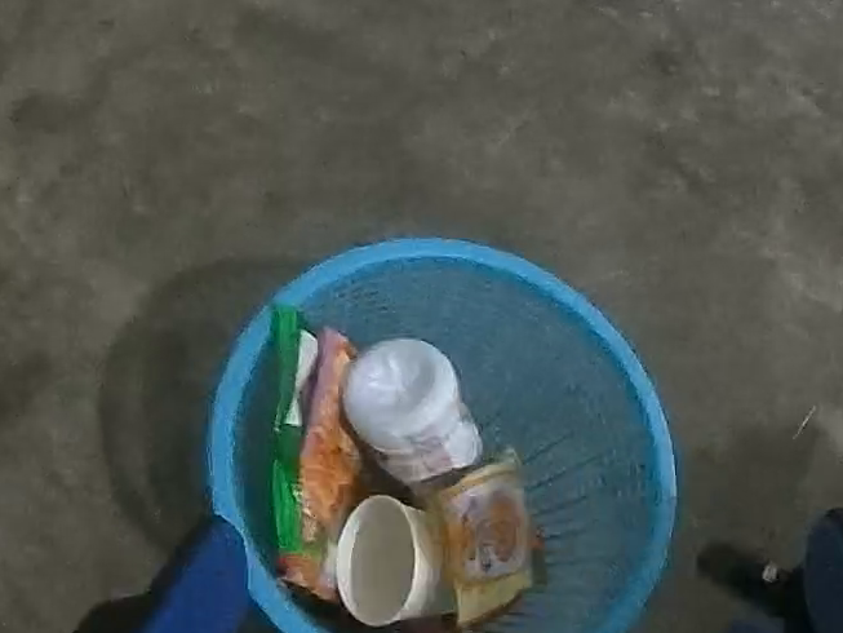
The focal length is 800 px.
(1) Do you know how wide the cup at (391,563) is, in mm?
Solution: ~61mm
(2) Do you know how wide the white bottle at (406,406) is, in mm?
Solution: ~65mm
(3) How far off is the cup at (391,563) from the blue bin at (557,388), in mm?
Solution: ~162mm
